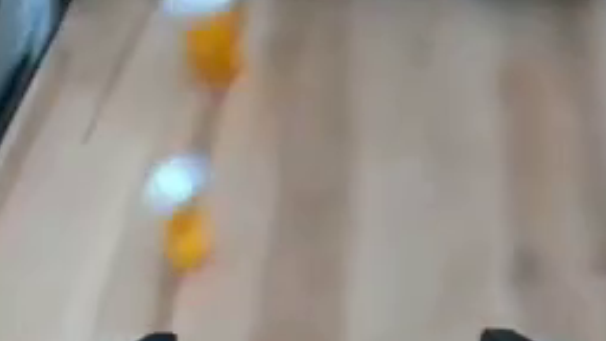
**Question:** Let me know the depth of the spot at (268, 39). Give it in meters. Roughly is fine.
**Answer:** Approx. 0.57 m.

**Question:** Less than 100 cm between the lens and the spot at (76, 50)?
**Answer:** Yep.

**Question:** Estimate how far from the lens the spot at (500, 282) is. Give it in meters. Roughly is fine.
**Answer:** Approx. 0.41 m.

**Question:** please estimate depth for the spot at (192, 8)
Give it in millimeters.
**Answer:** Approx. 489 mm.

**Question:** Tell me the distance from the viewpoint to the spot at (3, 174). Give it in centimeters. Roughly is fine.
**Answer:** Approx. 48 cm.

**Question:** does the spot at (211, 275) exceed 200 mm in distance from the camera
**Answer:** Yep.

